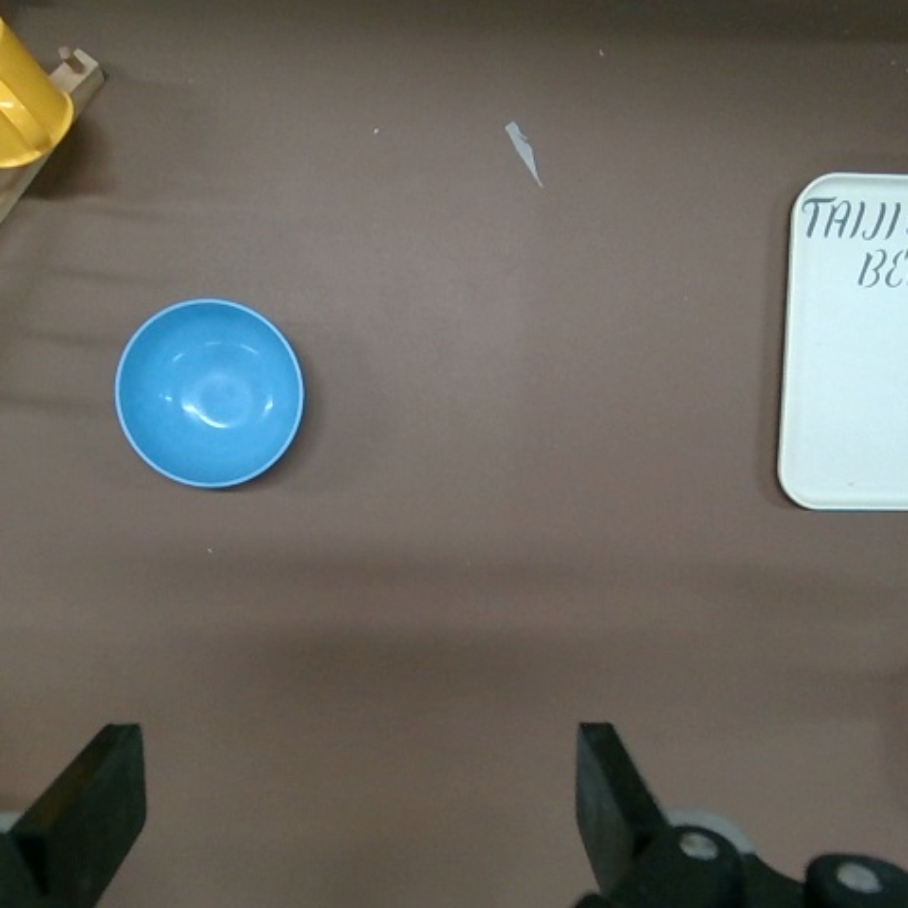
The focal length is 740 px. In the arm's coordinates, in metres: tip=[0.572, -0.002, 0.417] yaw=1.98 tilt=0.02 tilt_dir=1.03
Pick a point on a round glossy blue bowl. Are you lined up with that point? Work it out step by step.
Round glossy blue bowl: at (209, 396)
Where the gripper would land: (389, 483)
Offset right in the image ≈ -0.137 m
Offset up in the image ≈ 0.072 m
Image right, in the arm's axes = (cos(yaw), sin(yaw)) = (cos(1.98), sin(1.98)) = (-0.398, 0.917)
Image up, in the arm's axes = (-sin(yaw), cos(yaw)) = (-0.917, -0.398)
Move = offset right × image right + offset up × image up = -0.137 × (-0.398, 0.917) + 0.072 × (-0.917, -0.398) = (-0.011, -0.154) m
Target = tip + move = (0.572, -0.002) + (-0.011, -0.154) = (0.561, -0.156) m
Length of the move = √((-0.011)² + (-0.154)²) = 0.154 m
Lined up (within 0.02 m)? 0.154 ≥ 0.02, so no
